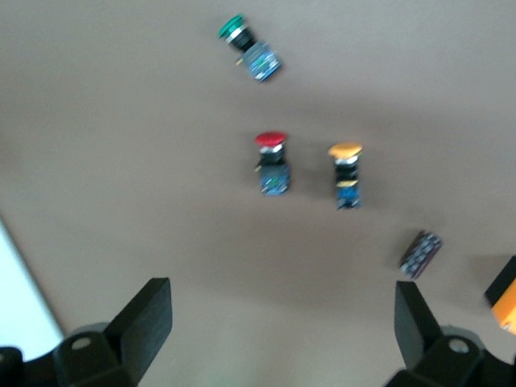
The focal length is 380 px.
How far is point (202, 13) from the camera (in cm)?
46.2
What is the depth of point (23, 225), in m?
0.557
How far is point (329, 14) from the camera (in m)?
0.454
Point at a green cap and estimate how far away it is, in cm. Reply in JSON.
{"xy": [235, 23], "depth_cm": 43.8}
